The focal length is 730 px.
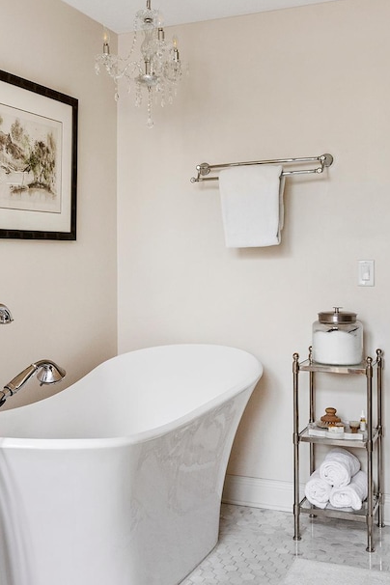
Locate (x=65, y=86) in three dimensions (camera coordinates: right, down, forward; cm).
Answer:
(-58, -92, 323)

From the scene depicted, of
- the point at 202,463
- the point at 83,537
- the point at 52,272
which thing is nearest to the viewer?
the point at 83,537

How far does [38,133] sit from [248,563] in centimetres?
192

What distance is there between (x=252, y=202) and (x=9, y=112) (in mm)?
1097

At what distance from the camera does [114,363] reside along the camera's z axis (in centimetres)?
326

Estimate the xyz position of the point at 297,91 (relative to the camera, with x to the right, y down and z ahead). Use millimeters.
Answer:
(466, -914, 3336)

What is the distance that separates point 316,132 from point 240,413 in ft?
4.35

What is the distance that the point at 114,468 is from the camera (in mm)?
2018

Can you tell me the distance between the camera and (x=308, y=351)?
334 centimetres

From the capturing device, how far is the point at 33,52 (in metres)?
3.01

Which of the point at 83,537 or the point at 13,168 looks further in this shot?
the point at 13,168

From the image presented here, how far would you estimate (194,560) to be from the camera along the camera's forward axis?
270 cm

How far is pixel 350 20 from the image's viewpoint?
3235 millimetres

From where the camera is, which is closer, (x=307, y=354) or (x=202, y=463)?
(x=202, y=463)

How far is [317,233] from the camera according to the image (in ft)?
10.8

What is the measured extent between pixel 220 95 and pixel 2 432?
1908 mm

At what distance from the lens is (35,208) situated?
301cm

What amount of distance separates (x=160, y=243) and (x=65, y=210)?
0.58m

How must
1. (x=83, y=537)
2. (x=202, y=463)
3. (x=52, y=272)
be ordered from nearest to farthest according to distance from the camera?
(x=83, y=537)
(x=202, y=463)
(x=52, y=272)

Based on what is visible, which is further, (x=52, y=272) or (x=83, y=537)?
(x=52, y=272)

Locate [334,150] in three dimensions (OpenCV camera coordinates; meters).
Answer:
(0.62, -0.63, 3.27)

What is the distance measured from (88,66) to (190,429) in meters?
1.90

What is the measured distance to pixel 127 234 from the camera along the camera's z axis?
3695 mm
